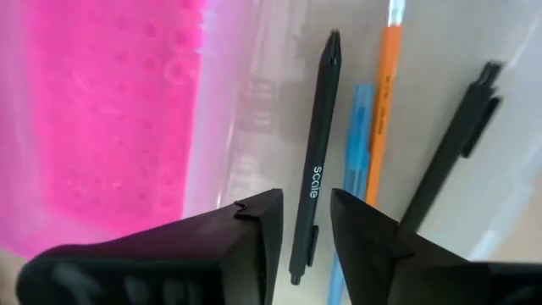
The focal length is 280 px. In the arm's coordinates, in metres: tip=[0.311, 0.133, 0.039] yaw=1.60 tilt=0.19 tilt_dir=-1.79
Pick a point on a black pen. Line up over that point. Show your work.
Black pen: pixel (316, 157)
Where the gripper would land: (305, 172)
Offset right in the image ≈ 0.004 m
Offset up in the image ≈ 0.009 m
Image right, in the arm's axes = (cos(yaw), sin(yaw)) = (cos(1.60), sin(1.60)) = (-0.029, 1.000)
Image up, in the arm's axes = (-sin(yaw), cos(yaw)) = (-1.000, -0.029)
Move = offset right × image right + offset up × image up = 0.004 × (-0.029, 1.000) + 0.009 × (-1.000, -0.029) = (-0.009, 0.004) m
Goal = tip + move = (0.311, 0.133) + (-0.009, 0.004) = (0.302, 0.137) m
Distance to move = √((-0.009)² + 0.004²) = 0.010 m
Lined up before moving (within 0.02 m)? 0.010 < 0.02, so yes
